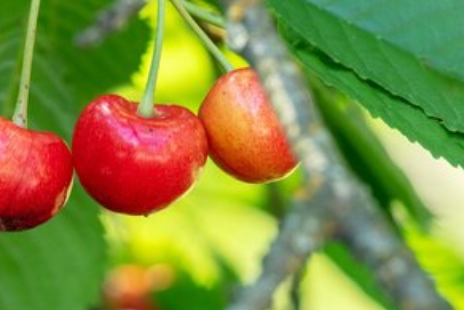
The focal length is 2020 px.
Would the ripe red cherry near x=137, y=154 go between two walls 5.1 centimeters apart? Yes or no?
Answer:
yes
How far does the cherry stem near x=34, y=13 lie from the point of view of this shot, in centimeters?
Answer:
The camera is 33.3 centimeters from the cherry stem near x=34, y=13.
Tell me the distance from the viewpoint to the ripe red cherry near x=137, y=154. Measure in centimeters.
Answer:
Looks like 32.2 centimeters.
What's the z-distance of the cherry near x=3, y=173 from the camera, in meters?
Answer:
It's 0.325 meters away.
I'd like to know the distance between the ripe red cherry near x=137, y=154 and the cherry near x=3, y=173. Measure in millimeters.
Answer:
It comes to 22 millimeters.
